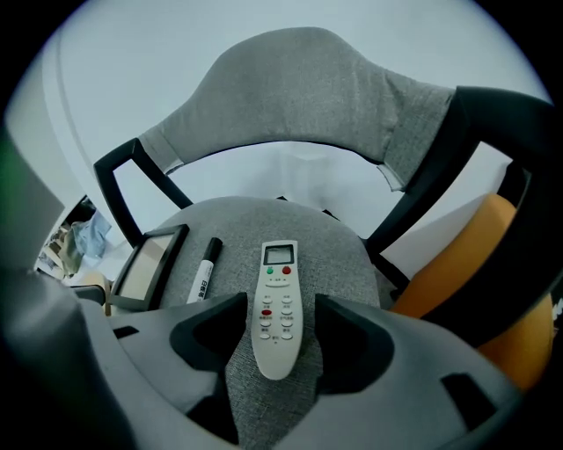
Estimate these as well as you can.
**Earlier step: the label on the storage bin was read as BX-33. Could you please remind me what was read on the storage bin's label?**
It was BX-33.

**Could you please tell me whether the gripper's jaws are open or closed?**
The gripper's jaws are open, with a clear gap between them.

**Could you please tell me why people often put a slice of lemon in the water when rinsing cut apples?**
The acid in the lemon helps slow the browning of the cut apples.

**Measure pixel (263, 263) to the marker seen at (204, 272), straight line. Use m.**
About 0.072 meters.

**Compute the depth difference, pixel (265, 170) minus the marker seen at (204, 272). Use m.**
About 0.571 meters.

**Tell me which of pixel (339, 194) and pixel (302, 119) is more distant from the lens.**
Pixel (339, 194).

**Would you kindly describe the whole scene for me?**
A grey fabric chair with a dark frame stands in front of a pale wall, and a white remote control, a black-capped marker and a dark-framed rectangular object rest on its seat. Two dark gripper fingertips reach in from the bottom of the view. Something orange is visible on the right, and some cloth-like clutter can be seen in the background on the left.

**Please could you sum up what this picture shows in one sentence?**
A gripper is held over a grey chair with a white remote control, a marker and a dark-framed rectangular object on its seat.

